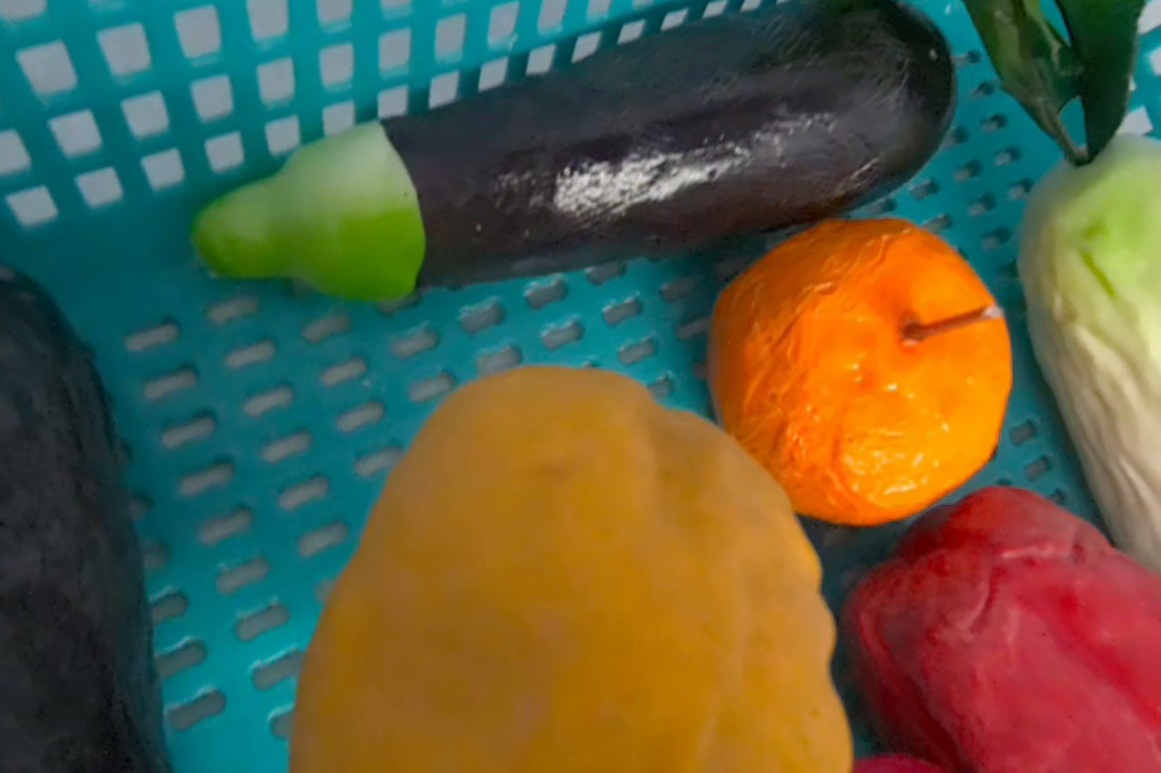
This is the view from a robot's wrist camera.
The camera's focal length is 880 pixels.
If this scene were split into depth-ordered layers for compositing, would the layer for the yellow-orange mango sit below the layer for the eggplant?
no
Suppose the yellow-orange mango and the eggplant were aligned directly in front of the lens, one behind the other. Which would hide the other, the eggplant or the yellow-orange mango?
the yellow-orange mango
